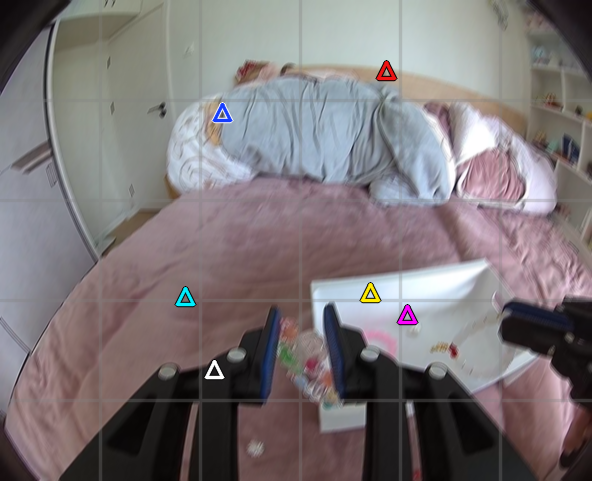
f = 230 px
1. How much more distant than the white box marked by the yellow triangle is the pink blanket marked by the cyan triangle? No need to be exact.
0.10m
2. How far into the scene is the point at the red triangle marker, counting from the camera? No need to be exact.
0.87m
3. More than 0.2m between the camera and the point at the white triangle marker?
no
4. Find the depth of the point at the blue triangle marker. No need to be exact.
0.69m
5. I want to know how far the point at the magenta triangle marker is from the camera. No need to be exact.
0.32m
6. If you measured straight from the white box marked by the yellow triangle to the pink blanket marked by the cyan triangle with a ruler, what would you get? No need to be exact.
0.32m
